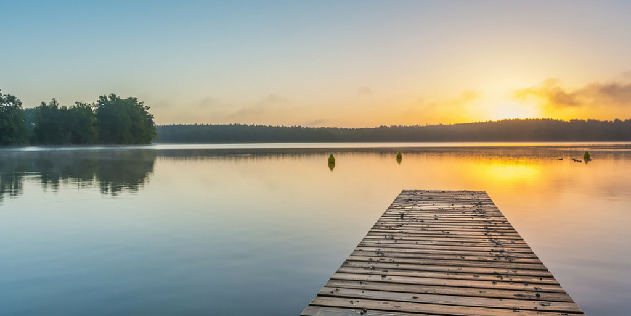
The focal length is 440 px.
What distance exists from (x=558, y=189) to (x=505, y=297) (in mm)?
19039

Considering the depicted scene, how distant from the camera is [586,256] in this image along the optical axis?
948 cm

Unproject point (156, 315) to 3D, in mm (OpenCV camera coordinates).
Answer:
(-2306, 2288, 6363)

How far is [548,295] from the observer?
5.53m

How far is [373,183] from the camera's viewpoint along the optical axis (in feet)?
82.2

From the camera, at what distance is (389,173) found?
1232 inches

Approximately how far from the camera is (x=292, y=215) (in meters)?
14.5

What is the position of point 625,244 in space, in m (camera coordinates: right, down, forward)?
(7.45, 2.08, 10.54)

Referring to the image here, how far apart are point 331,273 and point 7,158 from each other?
198 ft

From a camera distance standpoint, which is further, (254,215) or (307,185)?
(307,185)

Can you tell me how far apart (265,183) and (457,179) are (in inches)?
479

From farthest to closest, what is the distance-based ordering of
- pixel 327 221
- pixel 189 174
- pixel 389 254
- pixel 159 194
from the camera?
pixel 189 174 → pixel 159 194 → pixel 327 221 → pixel 389 254

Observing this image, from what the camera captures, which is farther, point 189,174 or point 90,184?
point 189,174

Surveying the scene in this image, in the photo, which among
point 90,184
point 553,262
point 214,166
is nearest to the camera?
point 553,262

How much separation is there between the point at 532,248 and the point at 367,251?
472cm

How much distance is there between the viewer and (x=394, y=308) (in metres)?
5.15

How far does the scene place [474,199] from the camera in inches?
608

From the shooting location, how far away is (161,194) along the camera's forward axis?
64.7 ft

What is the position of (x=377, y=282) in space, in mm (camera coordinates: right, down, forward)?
(861, 1735, 6086)

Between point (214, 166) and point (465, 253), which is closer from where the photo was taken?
point (465, 253)

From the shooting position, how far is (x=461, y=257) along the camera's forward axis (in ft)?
24.6

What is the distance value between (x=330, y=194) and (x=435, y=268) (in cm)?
1361

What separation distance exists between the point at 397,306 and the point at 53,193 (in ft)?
63.5
